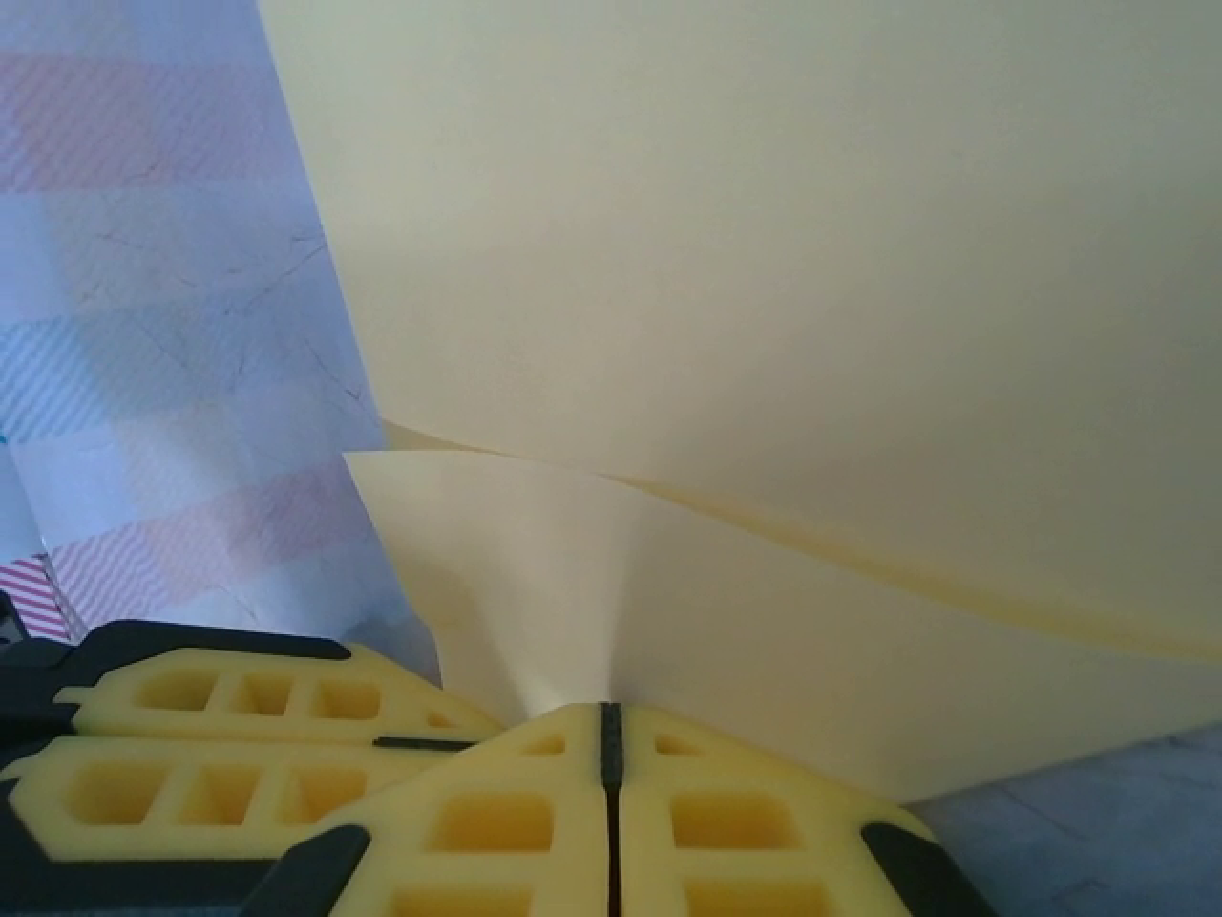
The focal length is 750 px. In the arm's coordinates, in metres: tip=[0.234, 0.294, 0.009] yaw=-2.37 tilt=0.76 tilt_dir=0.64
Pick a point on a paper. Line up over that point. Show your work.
Paper: pixel (562, 583)
Spot straight below the gripper: (621, 738)
Offset right in the image ≈ -0.009 m
Offset up in the image ≈ 0.018 m
Image right, in the arm's axes = (cos(yaw), sin(yaw)) = (cos(-2.37), sin(-2.37)) = (-0.717, -0.697)
Image up, in the arm's axes = (-sin(yaw), cos(yaw)) = (0.697, -0.717)
Move = offset right × image right + offset up × image up = -0.009 × (-0.717, -0.697) + 0.018 × (0.697, -0.717) = (0.019, -0.007) m
Goal = tip + move = (0.234, 0.294) + (0.019, -0.007) = (0.253, 0.287) m
Length of the move = √(0.019² + (-0.007)²) = 0.02025 m
Already lined up (within 0.02 m)? 0.02025 ≥ 0.02, so no
